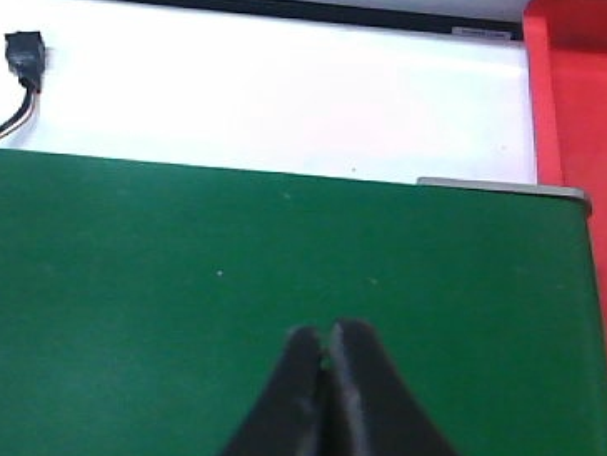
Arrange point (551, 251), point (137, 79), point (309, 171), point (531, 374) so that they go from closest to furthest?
point (531, 374)
point (551, 251)
point (309, 171)
point (137, 79)

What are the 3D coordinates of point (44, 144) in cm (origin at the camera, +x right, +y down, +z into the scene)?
(-14.4, -4.7, 46.0)

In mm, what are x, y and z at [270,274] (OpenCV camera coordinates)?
(-13, 19, 342)

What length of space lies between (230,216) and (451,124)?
0.583ft

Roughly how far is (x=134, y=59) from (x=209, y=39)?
48 millimetres

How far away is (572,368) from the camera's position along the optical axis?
32.4 cm

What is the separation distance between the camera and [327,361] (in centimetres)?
10.1

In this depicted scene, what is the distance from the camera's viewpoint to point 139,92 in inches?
19.04

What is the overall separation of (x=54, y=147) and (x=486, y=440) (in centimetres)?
28.2

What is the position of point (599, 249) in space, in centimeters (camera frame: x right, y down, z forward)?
(15.6, 1.1, 43.2)

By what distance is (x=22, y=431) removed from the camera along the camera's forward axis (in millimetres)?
304

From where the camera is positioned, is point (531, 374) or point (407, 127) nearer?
point (531, 374)

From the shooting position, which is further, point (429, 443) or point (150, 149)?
point (150, 149)

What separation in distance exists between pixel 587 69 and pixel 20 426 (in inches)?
14.96

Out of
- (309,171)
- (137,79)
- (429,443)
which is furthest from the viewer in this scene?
(137,79)

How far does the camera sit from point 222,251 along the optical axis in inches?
13.66

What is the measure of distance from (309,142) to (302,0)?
11.5 cm

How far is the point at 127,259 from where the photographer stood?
0.34m

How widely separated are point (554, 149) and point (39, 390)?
275 millimetres

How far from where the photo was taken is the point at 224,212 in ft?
1.17

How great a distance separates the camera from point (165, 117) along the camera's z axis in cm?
47.4

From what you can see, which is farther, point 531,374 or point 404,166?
point 404,166

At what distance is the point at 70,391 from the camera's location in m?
0.31
